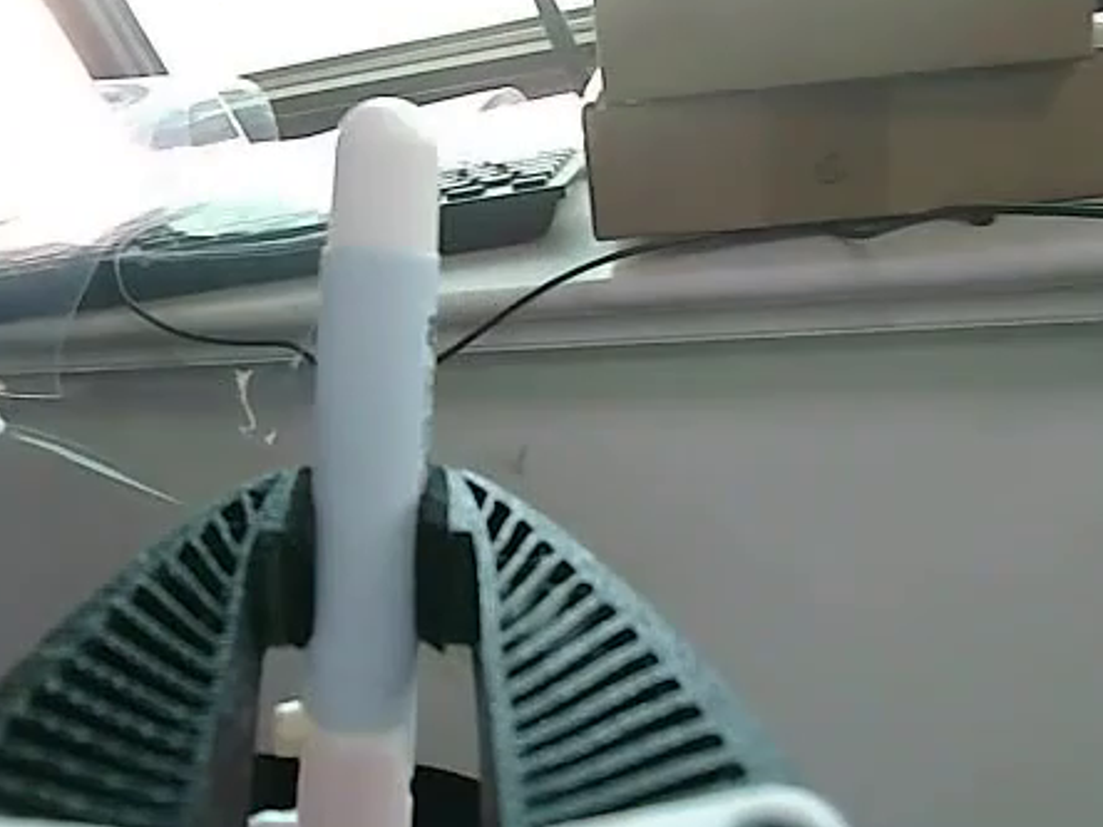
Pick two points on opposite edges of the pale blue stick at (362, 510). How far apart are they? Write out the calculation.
True size ≈ 1.2 cm
Endpoints: (315, 508), (417, 513)
Apparent size = √((417 - 315)² + (513 - 508)²) = 102 px
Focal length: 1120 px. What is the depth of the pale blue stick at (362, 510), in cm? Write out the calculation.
Distance from the camera = focal length × true size / apparent size = 1120 × 1.2 / 102 = 13.2 cm
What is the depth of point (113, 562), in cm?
64.5
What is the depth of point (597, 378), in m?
0.465
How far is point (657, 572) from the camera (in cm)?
48.7
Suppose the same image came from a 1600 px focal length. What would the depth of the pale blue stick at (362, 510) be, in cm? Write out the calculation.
Distance from the camera = focal length × true size / apparent size = 1600 × 1.2 / 102 = 18.8 cm
